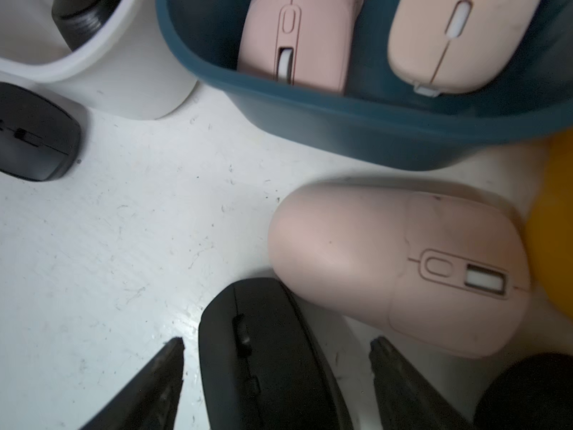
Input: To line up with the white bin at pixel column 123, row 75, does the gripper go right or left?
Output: Left.
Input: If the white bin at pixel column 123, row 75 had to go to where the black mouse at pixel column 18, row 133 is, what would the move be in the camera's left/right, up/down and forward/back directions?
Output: 10.2 centimetres left / 1.2 centimetres down / 4.7 centimetres forward.
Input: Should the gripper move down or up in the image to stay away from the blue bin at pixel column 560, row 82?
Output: Down.
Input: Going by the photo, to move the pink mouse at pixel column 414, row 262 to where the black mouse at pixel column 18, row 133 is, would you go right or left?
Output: Left.
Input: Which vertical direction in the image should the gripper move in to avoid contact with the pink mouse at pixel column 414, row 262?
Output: Down.
